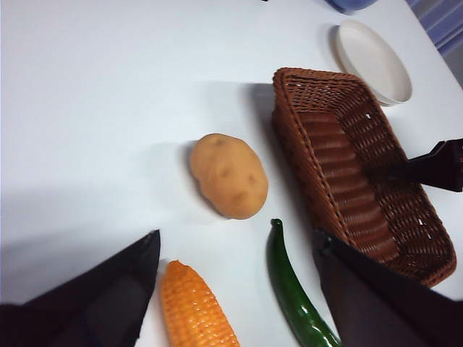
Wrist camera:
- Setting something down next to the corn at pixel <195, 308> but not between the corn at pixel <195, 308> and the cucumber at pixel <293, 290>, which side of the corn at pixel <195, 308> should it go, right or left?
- left
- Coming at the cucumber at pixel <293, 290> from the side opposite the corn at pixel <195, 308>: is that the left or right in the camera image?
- right
